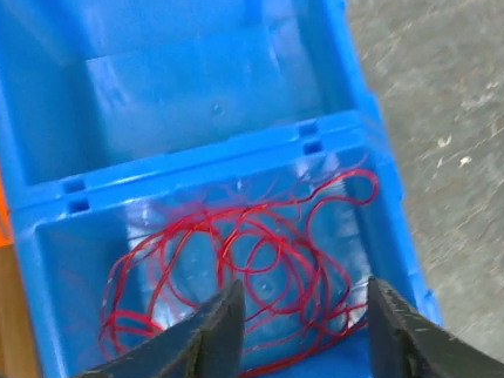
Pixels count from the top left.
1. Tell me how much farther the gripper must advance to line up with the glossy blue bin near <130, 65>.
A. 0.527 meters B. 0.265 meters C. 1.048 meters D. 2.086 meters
B. 0.265 meters
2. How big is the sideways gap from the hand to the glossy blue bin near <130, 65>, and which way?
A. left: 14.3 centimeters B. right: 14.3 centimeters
A. left: 14.3 centimeters
